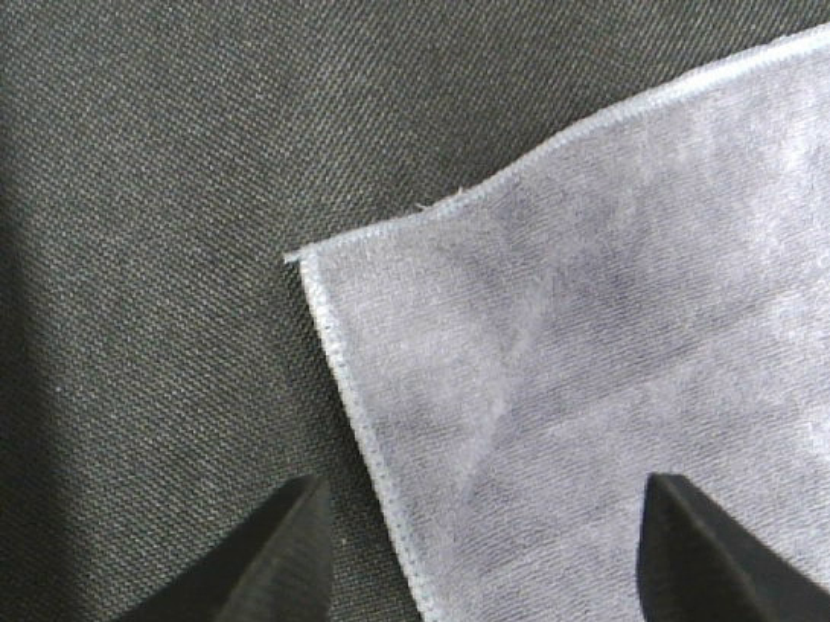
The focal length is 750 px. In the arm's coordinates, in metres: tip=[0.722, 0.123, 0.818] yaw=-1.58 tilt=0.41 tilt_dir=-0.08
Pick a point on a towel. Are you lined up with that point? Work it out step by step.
Towel: pixel (686, 337)
Spot straight below the gripper: (468, 462)
Gap right in the image ≈ 0.061 m
Gap up in the image ≈ 0.036 m
Image right, in the arm's axes = (cos(yaw), sin(yaw)) = (cos(-1.58), sin(-1.58)) = (-0.009, -1.000)
Image up, in the arm's axes = (-sin(yaw), cos(yaw)) = (1.000, -0.009)
Move = gap right × image right + gap up × image up = 0.061 × (-0.009, -1.000) + 0.036 × (1.000, -0.009) = (0.035, -0.061) m
Goal = tip + move = (0.722, 0.123) + (0.035, -0.061) = (0.757, 0.062) m
Distance to move = √(0.035² + (-0.061)²) = 0.070 m
Lined up (within 0.02 m)? 0.070 ≥ 0.02, so no
